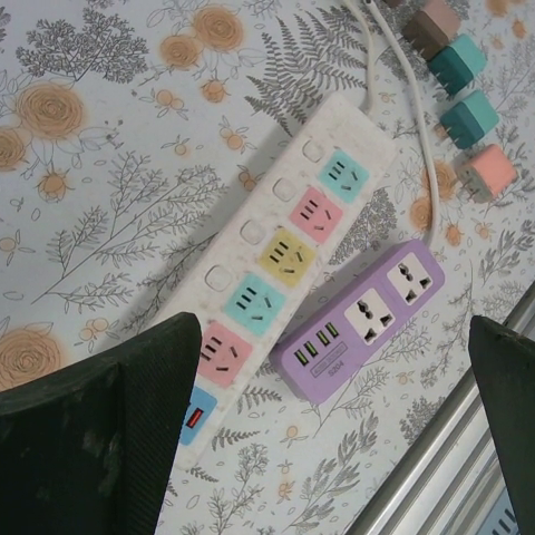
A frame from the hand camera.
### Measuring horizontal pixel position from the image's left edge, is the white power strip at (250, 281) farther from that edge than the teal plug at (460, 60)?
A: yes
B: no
B

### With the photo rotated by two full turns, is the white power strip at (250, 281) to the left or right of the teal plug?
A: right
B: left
B

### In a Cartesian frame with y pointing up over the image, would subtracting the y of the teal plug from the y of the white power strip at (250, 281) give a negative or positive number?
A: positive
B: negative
B

